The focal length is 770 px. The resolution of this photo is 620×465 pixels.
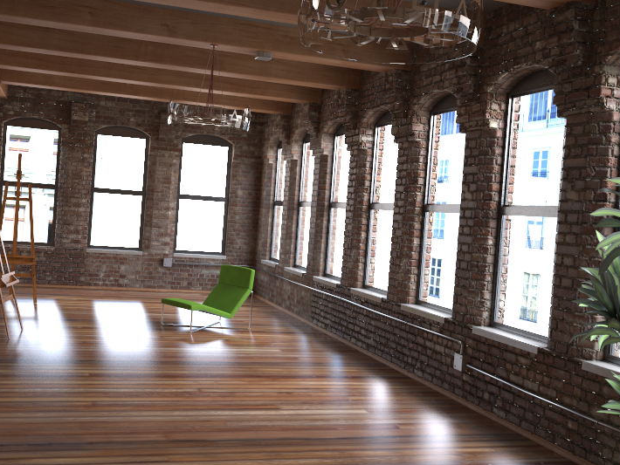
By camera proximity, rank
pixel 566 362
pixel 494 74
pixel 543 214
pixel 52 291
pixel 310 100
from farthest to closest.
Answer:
1. pixel 52 291
2. pixel 310 100
3. pixel 494 74
4. pixel 543 214
5. pixel 566 362

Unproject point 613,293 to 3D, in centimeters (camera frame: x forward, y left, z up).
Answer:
(389, -152, -31)

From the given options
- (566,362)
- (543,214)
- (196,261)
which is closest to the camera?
(566,362)

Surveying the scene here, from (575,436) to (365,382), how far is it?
2.38 metres

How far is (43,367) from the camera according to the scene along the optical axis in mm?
6925

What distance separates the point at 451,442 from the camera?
18.0 ft

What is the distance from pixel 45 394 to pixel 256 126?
870 cm

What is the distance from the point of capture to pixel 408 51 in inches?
149

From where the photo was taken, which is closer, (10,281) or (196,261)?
(10,281)

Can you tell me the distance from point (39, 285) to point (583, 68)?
1023cm

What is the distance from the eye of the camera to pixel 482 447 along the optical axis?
5.45 m

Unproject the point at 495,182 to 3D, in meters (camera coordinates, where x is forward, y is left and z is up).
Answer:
(6.66, -1.59, 0.43)

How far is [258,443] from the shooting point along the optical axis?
514 cm

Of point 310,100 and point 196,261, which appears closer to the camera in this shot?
point 310,100

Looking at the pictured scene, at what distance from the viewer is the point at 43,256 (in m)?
13.0

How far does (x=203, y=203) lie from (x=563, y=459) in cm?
965

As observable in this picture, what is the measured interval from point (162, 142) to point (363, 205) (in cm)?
534

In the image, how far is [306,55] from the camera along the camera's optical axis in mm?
7733

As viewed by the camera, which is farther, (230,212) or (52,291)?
(230,212)

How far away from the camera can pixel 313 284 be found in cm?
1084

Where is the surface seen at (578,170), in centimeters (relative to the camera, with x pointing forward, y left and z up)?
(543, -188, 43)

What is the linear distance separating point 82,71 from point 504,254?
606cm

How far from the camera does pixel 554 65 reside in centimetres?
572
